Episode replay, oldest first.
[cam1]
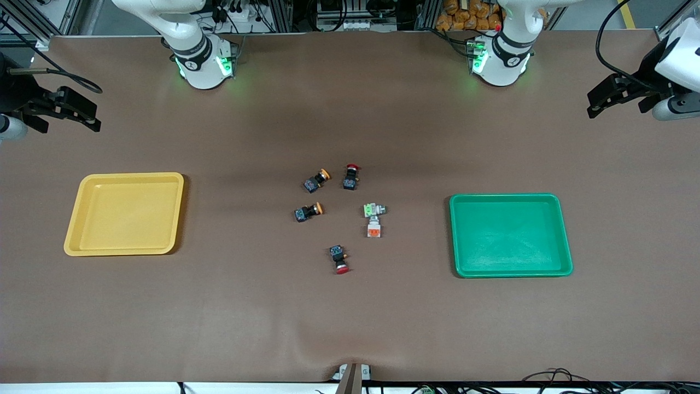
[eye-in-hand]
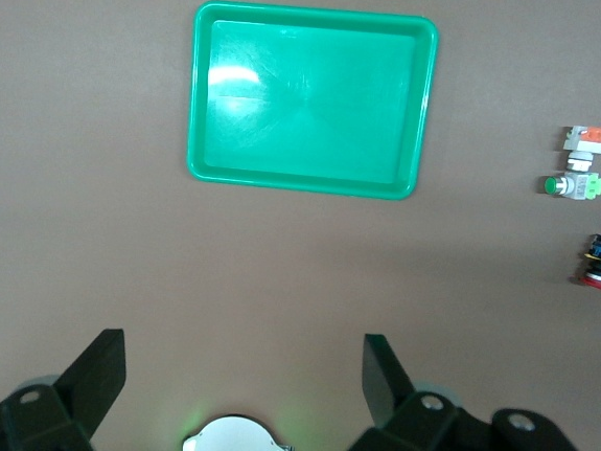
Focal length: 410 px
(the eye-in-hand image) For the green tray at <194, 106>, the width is 338 millimetres.
